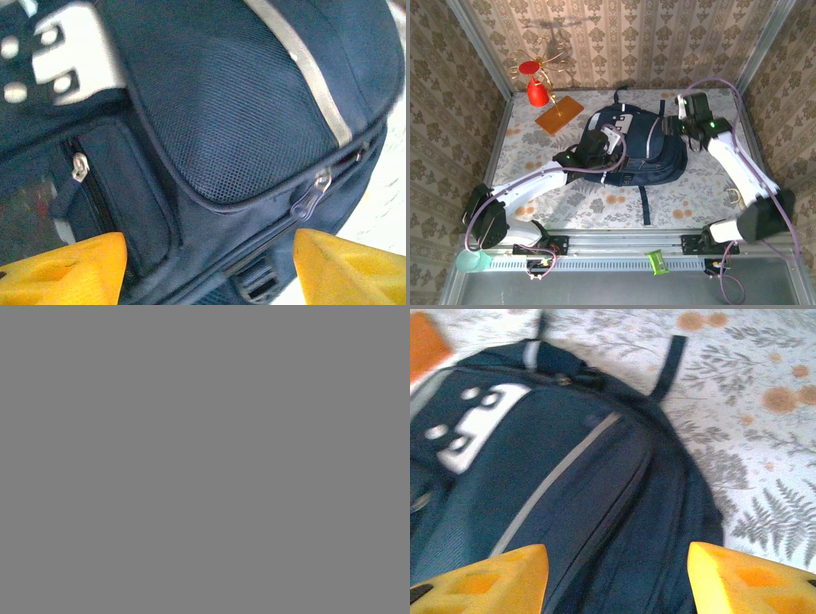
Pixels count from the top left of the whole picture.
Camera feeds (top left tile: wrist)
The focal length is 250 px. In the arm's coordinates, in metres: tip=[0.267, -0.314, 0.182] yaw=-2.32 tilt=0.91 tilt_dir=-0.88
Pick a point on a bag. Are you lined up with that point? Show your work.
Bag: pixel (240, 108)
Spot straight below the gripper: (191, 255)
Offset right in the picture: about 0.023 m
Offset up in the picture: about 0.078 m
Picture right, in the arm's axes = (cos(yaw), sin(yaw)) = (cos(-2.32), sin(-2.32)) = (-0.681, -0.732)
Picture up, in the arm's axes = (-sin(yaw), cos(yaw)) = (0.732, -0.681)
Move = offset right * picture right + offset up * picture up = 0.023 * (-0.681, -0.732) + 0.078 * (0.732, -0.681) = (0.041, -0.070) m
Goal = tip + move = (0.267, -0.314) + (0.041, -0.070) = (0.308, -0.384) m
Length of the move = sqrt(0.041^2 + (-0.070)^2) = 0.081 m
Lined up (within 0.02 m)? 0.081 >= 0.02, so no
